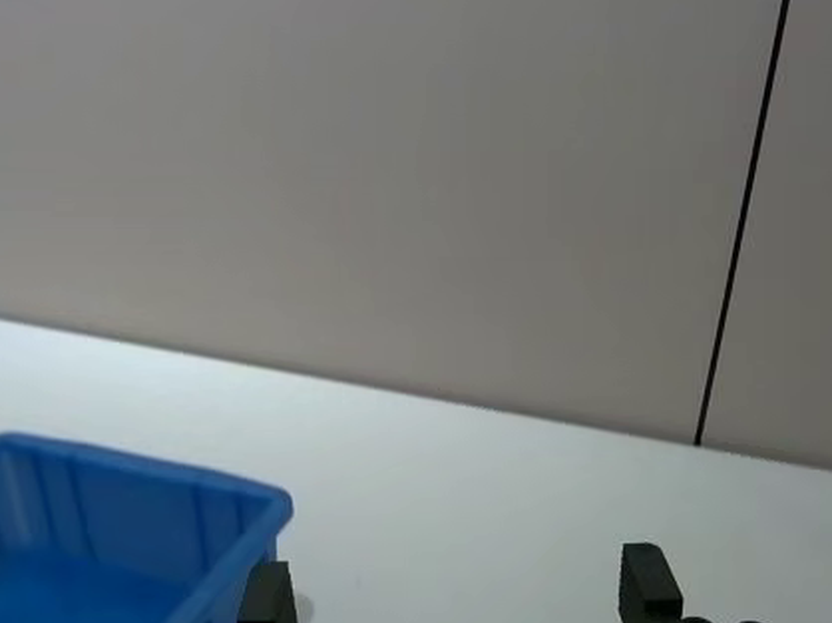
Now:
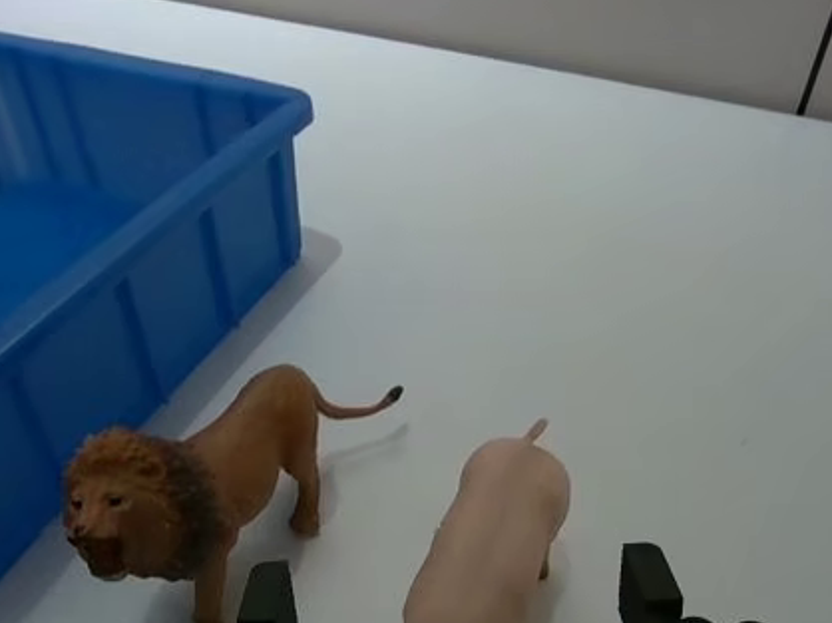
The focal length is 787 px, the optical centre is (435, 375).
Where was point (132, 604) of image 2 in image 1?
out of view
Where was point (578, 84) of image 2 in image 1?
[510, 424]
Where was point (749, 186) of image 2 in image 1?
[660, 523]
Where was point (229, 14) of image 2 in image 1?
[206, 360]
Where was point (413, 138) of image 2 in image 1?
[371, 486]
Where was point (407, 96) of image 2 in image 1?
[364, 441]
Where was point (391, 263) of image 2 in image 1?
out of view
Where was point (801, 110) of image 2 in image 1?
[697, 439]
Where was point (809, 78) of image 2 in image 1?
[701, 417]
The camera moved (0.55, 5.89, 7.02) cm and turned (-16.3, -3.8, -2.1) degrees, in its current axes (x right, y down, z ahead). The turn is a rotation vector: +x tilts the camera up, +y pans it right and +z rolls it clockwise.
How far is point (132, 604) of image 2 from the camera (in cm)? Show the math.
In image 1: out of view, so can't triangulate
Depth by eye ~ 22.6 cm
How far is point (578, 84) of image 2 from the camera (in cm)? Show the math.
In image 1: (510, 424)
Lens distortion: small
Without the rotation = (510, 424) rotated by (16.3, 3.8, 2.1) degrees = (568, 200)
Shift in y = 200 - 84 = 116 px
Pixels from centre = 200 - 375 = -175 px
Depth = (focal length * move down - pixels from centre * move ahead) / shift = (787 * 5.89 - (-175) * 7.02) / 116 = (4635.43 - (-1228.5)) / 116 = 5863.93 / 116 = 50.6 cm
